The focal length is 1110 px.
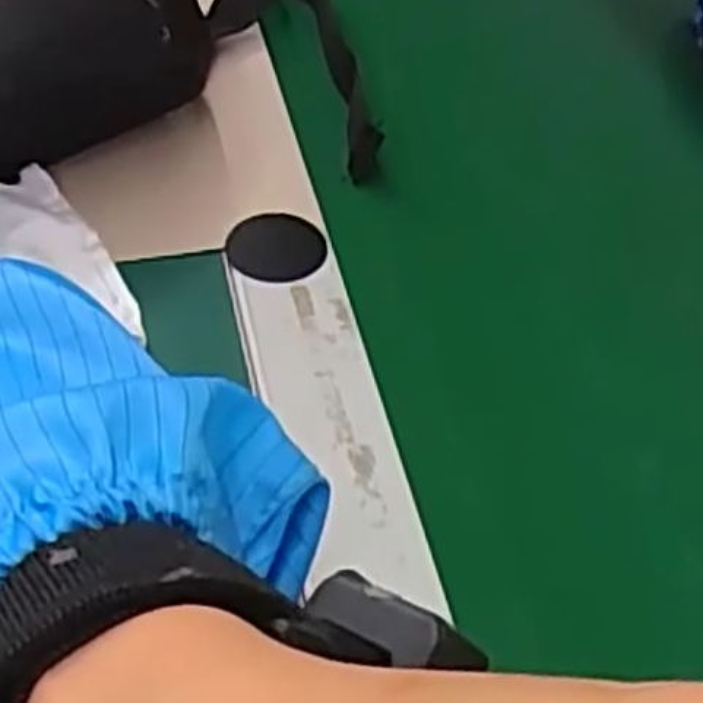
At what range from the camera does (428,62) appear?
0.74 m

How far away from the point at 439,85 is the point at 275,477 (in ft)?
1.94

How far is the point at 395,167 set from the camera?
31.38 inches

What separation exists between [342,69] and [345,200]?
1.055 feet

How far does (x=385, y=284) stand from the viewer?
85.6cm

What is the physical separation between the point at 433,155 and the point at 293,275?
399 mm

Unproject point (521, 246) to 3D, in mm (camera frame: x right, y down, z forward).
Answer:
(122, -77, 826)

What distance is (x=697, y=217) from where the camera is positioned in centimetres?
75.4

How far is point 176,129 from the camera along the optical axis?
1.577 ft

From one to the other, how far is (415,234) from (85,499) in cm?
67.0

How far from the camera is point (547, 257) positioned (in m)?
0.84

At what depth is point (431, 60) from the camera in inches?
29.32

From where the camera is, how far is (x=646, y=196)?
0.79 m

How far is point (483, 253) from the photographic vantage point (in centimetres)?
82.8

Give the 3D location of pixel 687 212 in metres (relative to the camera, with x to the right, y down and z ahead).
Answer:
(0.220, -0.092, 0.758)

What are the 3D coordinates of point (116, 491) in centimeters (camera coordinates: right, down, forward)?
(-3.8, 2.2, 17.5)
